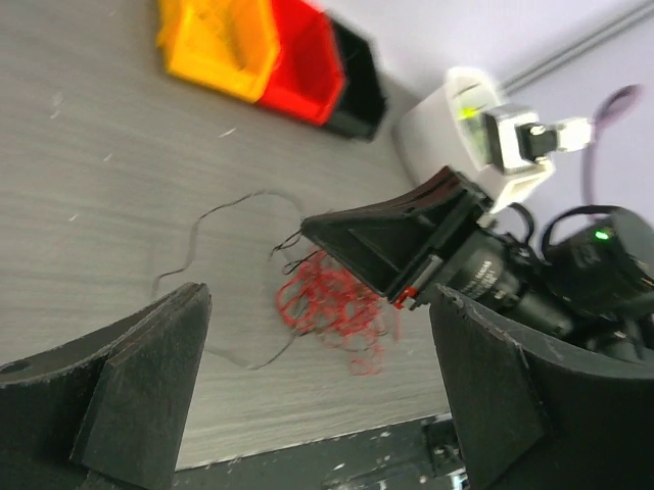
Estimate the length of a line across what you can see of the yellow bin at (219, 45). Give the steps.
True size: about 13.7 cm
Edge pixels: (162, 51), (278, 51)
Apparent size = 278 - 162 = 116 px
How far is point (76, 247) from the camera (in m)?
0.343
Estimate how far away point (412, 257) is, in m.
0.286
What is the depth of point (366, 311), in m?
0.576
